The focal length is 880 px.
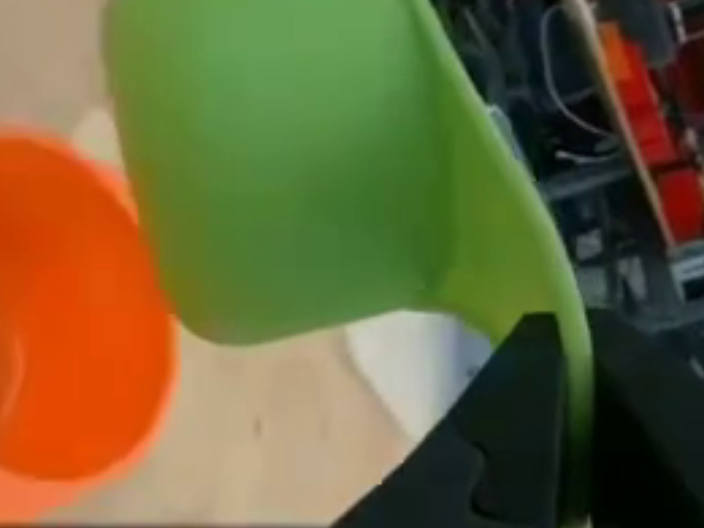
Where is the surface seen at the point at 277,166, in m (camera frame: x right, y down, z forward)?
(-0.009, -0.012, 0.111)

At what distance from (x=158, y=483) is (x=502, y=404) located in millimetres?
239

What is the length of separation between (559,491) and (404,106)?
56mm

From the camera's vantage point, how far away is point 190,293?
12.2 centimetres

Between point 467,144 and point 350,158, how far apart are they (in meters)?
0.015

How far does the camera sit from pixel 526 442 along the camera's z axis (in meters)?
0.071

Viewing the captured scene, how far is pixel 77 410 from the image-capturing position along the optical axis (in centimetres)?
23.3

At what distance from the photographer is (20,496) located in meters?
0.180

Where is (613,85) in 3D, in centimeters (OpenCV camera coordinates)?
(93.9, -63.9, 303.7)

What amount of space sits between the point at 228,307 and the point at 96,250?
0.125 m

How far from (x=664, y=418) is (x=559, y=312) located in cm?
2.6

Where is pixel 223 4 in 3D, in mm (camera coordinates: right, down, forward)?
(-16, -32, 110)

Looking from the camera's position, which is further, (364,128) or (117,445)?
(117,445)

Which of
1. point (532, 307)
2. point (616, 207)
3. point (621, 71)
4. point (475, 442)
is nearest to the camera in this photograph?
point (475, 442)

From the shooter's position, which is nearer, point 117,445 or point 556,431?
point 556,431

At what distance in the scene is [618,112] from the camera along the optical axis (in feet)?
10.084

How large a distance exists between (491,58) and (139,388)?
363.0 centimetres

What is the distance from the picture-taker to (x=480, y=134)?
10.5 cm

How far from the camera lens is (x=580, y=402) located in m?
0.086

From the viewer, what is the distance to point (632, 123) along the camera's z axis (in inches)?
123.33

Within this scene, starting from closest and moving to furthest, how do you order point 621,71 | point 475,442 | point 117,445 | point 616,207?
point 475,442
point 117,445
point 621,71
point 616,207

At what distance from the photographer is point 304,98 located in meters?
0.109

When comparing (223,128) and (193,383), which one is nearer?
(223,128)
